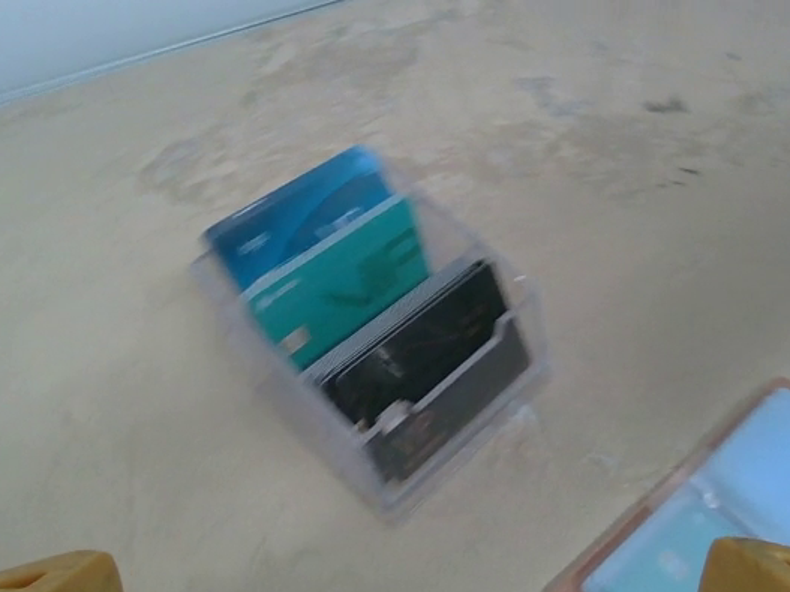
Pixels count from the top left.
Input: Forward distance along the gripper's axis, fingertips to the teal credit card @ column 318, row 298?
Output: 0.152m
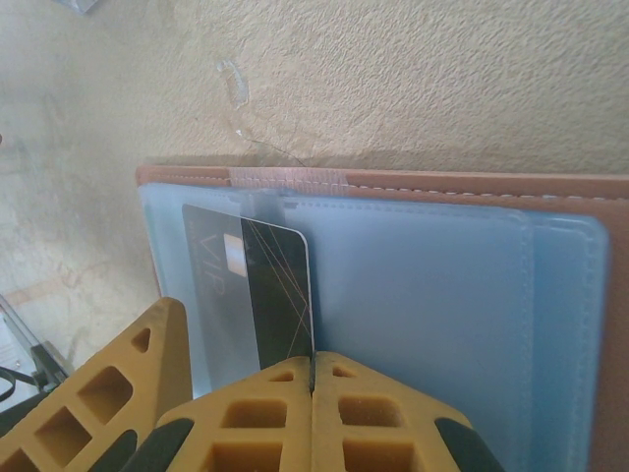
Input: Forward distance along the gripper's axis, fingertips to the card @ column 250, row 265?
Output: 0.026m
